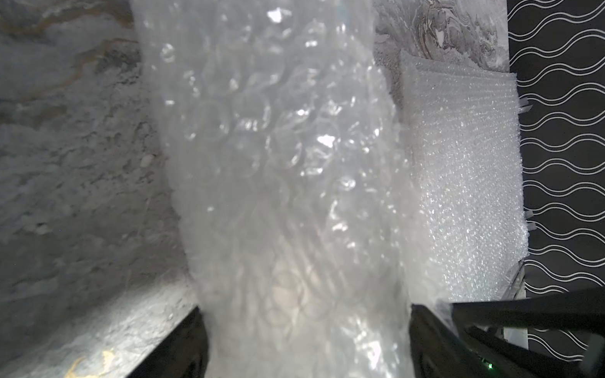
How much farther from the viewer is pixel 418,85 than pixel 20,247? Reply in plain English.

How much farther pixel 418,85 is than pixel 20,247 from the camera: 15.0cm.

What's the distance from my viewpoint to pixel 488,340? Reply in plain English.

The picture puts pixel 488,340 at a depth of 14.6cm.

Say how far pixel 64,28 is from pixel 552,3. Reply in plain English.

Going straight from pixel 64,28 to pixel 552,3 covers 69.1cm.

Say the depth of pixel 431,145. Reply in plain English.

Pixel 431,145 sits 26.3cm from the camera.

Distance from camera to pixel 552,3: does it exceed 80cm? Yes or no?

no

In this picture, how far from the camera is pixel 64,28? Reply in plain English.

Seen from the camera, pixel 64,28 lies at a depth of 9.6cm.

